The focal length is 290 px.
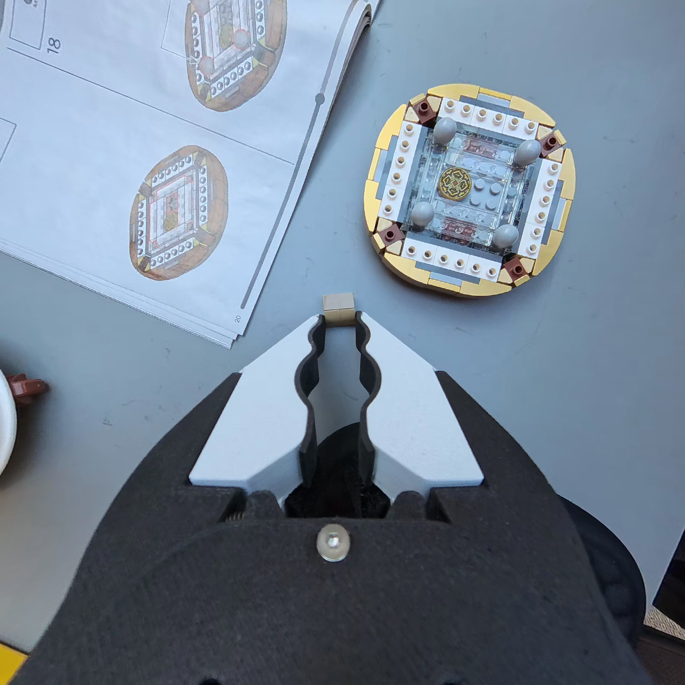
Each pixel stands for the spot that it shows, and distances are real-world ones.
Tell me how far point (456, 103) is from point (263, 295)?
0.442ft

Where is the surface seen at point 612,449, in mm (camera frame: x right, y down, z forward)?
(148, 59, 157)

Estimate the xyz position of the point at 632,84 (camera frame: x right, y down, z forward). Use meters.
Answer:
(0.159, -0.142, 0.158)

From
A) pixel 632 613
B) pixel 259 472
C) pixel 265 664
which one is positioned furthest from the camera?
pixel 632 613

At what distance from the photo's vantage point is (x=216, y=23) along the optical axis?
142 mm

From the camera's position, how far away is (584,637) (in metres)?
0.043

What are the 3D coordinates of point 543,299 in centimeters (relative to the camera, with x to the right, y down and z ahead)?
(11.0, -2.4, 15.7)

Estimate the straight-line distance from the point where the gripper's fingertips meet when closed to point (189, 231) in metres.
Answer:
0.093

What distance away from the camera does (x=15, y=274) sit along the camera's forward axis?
15.4 cm

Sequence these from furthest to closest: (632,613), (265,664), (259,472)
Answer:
(632,613), (259,472), (265,664)

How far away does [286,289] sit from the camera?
0.514ft

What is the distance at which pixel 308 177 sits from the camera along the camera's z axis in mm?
157

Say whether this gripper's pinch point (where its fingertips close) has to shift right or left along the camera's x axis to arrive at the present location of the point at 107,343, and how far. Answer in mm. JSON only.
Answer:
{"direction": "left", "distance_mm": 125}

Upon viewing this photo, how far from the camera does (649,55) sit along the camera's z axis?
0.158 meters

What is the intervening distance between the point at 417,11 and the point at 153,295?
211mm

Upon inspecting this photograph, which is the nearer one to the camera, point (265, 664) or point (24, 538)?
point (265, 664)

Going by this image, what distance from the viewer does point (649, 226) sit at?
0.158 m

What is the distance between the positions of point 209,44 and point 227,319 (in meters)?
0.138

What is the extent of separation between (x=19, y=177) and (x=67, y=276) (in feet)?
0.192

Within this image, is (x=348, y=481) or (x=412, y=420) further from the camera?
(x=348, y=481)

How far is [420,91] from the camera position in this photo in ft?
0.514

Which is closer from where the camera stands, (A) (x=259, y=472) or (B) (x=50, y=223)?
(A) (x=259, y=472)

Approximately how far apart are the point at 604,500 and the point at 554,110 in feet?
0.705

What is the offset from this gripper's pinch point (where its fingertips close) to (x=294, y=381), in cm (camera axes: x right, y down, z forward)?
(-1.5, 2.7, -6.2)

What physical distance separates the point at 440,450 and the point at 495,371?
10.6 cm

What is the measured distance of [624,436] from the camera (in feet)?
0.515

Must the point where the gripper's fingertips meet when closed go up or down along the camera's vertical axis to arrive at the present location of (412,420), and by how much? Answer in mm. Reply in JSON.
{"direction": "down", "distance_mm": 35}
